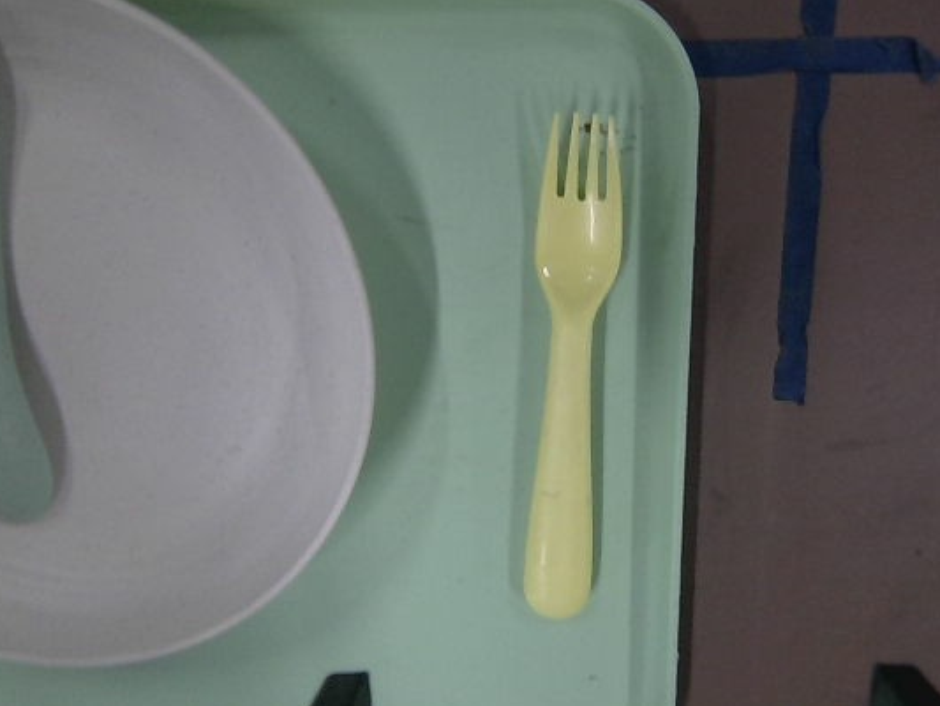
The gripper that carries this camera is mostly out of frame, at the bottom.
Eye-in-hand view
How far in front of the end effector tip, along its axis, is the fork located at column 581, row 216? Roughly is fine.
Answer:
The fork located at column 581, row 216 is 89 mm ahead.
The plate located at column 193, row 304: still ahead of the fingertips after they advance 210 mm in the direction they face? True or false?
Answer:
False.
Is the plate located at column 193, row 304 positioned to the left or right of the gripper in this frame?
Answer:
Left.
In gripper terms, how much left/right and up/down until the tool tip points at the fork located at column 581, row 216? Roughly is fine.
Answer:
Shift 5 mm left and 101 mm up.
by how far is the plate located at column 193, row 304 above or below the gripper axis in the wrist cam image
Roughly is fine.
Answer:
The plate located at column 193, row 304 is 76 mm up.
